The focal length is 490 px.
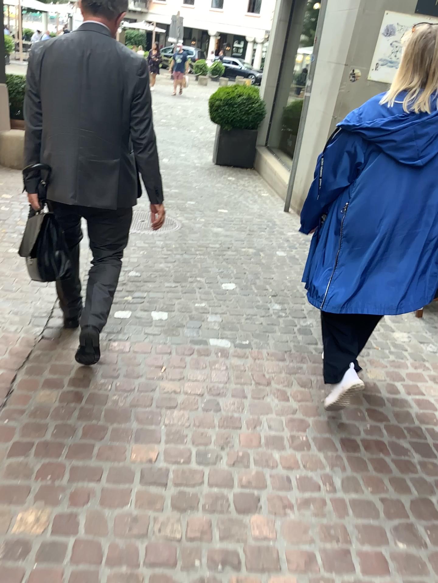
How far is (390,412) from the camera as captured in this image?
2.23m

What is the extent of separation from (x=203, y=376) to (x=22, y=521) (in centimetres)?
104

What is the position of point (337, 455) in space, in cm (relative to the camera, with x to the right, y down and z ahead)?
(47, 67, 191)

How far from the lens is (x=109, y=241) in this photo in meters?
2.22

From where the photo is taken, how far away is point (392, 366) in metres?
2.64

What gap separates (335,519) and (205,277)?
2.04m

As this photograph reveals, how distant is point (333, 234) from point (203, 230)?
2.56m

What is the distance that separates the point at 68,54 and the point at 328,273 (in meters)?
1.32

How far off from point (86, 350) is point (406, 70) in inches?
66.8

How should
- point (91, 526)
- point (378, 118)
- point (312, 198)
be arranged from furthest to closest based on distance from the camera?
1. point (312, 198)
2. point (378, 118)
3. point (91, 526)

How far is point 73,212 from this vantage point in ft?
6.77

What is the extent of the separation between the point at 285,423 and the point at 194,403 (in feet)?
1.32

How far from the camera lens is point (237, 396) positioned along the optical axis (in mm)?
2211

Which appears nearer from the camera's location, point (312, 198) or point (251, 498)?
point (251, 498)

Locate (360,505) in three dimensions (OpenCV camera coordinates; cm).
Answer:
(49, 77, 169)

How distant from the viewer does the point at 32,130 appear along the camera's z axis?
203 cm

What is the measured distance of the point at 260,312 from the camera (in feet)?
9.92

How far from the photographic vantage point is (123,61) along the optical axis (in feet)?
6.38

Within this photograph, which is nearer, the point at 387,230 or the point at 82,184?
the point at 387,230

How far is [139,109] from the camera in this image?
2057 millimetres

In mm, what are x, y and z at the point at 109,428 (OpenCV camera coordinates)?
(-429, 565, 1915)

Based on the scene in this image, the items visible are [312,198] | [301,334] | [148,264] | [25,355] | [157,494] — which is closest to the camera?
[157,494]

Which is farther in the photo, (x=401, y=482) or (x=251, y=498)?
(x=401, y=482)
